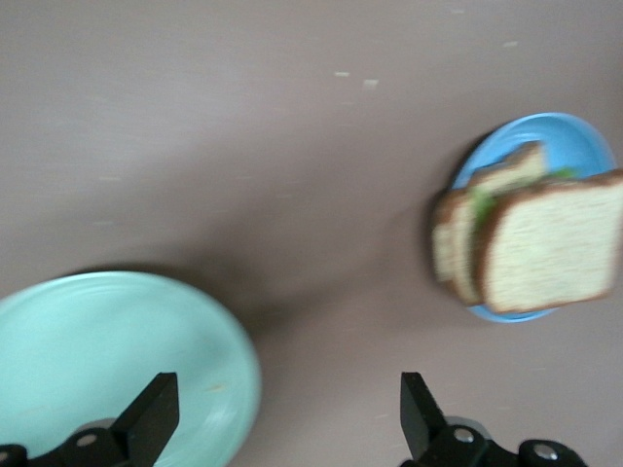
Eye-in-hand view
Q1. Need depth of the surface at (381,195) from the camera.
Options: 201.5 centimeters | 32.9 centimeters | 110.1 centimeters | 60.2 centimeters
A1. 32.9 centimeters

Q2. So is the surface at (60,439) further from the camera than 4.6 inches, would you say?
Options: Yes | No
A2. Yes

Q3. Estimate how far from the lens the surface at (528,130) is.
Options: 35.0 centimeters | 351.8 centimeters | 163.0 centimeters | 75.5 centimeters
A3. 35.0 centimeters

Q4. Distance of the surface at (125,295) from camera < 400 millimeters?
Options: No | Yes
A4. Yes

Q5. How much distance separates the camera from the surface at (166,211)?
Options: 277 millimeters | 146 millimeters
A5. 277 millimeters

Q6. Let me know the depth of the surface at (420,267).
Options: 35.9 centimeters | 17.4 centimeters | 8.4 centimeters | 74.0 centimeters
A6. 35.9 centimeters

